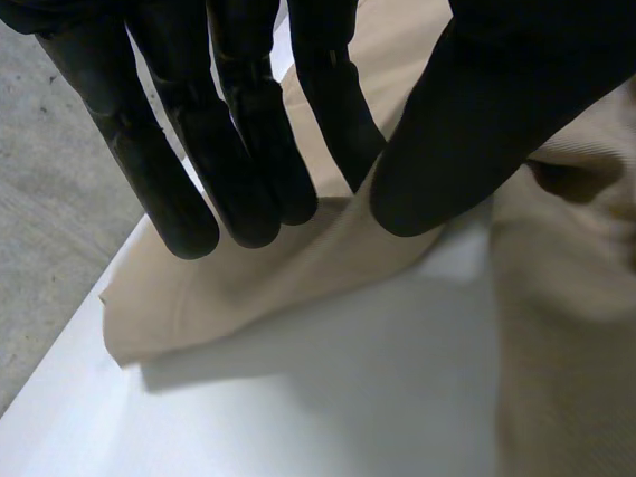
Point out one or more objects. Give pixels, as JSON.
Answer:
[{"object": "shorts", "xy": [284, 282]}]

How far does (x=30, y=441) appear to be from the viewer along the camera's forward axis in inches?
12.78

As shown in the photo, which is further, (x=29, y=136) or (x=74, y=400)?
(x=29, y=136)

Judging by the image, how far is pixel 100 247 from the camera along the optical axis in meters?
0.492

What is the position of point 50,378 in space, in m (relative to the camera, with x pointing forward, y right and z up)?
(0.385, -0.242, -0.127)

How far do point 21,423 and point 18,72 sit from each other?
36.0 centimetres

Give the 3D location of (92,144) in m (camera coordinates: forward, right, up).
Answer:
(0.505, -0.264, 0.110)

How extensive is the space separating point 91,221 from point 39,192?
0.192ft

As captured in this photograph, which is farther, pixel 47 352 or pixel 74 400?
pixel 47 352

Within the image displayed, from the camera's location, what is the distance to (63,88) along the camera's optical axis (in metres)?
0.493

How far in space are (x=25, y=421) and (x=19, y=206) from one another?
8.55 inches

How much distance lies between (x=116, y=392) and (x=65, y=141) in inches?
12.78

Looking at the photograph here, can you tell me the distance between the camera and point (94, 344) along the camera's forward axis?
0.370 meters

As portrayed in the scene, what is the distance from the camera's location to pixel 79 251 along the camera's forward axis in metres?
0.476

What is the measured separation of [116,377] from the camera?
12.08 inches

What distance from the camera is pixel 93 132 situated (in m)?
0.509

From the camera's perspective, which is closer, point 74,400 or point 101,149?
point 74,400

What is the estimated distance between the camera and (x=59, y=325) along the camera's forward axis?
44.9cm
